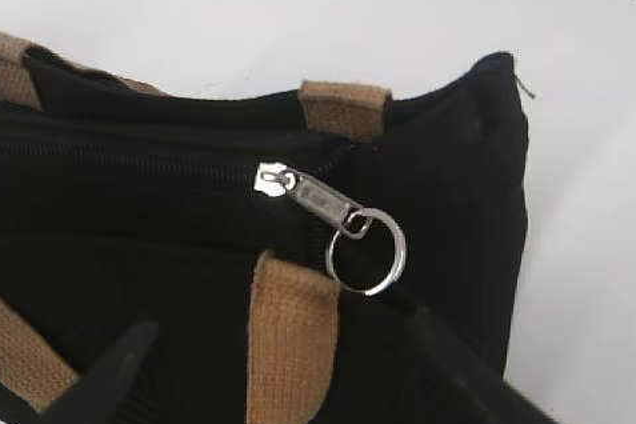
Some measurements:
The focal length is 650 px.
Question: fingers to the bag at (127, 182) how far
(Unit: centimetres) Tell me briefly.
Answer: The bag at (127, 182) lies roughly 7.5 cm from the fingertips.

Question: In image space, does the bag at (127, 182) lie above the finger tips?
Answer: Yes.

